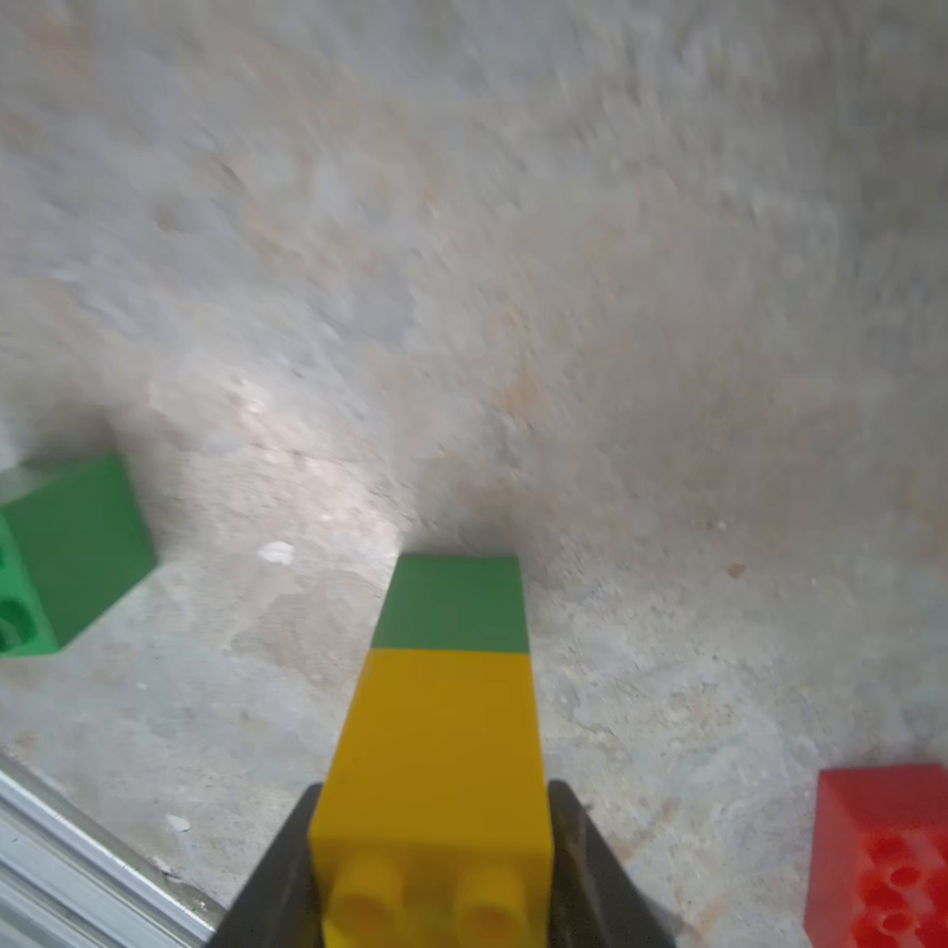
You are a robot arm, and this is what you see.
> If I drag the green end brick near 7,561 straight away from the yellow brick near 428,827, which way does it move in the image, right or left?
left
> Suppose a radar at the camera lens pinged once. Would the echo off the green end brick near 7,561 arrive before the echo off the yellow brick near 428,827?
no
> In a coordinate system for this image where y increases upward, would the yellow brick near 428,827 get a lower y value than the green end brick near 7,561?
yes
> Would the green end brick near 7,561 need a longer hook than the yellow brick near 428,827 to pull it in to the camera?
yes
> Which way, right or left in the camera view, would the green end brick near 7,561 need to slide to close the horizontal gap with the yellow brick near 428,827?
right
